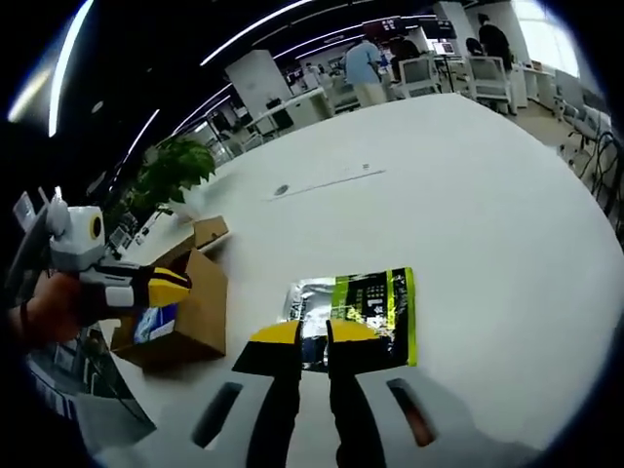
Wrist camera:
> Say the depth of the potted plant at (171, 171).
Looks like 55.2 cm.
> which one closer to camera, the pouch at (356, 307) or the spot at pixel (305, 194)?
I'd say the pouch at (356, 307).
> How far are the box at (190, 312) and the potted plant at (171, 171) from each other?
Estimated: 55.6 cm.
> Which object lies further away from the lens, the box at (190, 312) or the spot at pixel (326, 249)?
Probably the spot at pixel (326, 249).
> Measure the straight-line distance from the pouch at (356, 307) to the spot at pixel (326, 249).
~10.9 cm
> How far away does the spot at pixel (340, 214) sit from the point where this was shot?
Depth: 34.1 cm.
